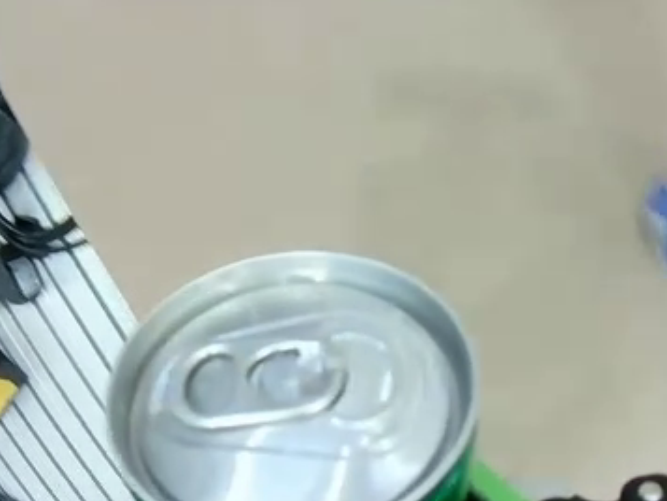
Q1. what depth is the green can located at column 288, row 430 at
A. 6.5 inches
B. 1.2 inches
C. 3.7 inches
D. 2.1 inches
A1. C

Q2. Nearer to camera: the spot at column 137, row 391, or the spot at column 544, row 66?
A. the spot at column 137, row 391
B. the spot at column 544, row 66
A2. A

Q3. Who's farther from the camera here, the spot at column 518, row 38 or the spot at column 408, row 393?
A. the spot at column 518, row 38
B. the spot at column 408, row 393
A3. A

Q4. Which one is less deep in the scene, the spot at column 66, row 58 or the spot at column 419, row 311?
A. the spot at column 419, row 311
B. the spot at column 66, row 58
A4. A

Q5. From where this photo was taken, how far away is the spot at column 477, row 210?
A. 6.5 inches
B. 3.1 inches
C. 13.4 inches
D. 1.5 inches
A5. C

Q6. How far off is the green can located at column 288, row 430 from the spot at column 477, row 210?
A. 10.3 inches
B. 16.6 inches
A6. A

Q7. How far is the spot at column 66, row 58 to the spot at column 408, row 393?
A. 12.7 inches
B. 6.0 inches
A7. A

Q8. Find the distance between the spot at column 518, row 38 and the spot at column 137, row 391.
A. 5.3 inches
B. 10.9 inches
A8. B

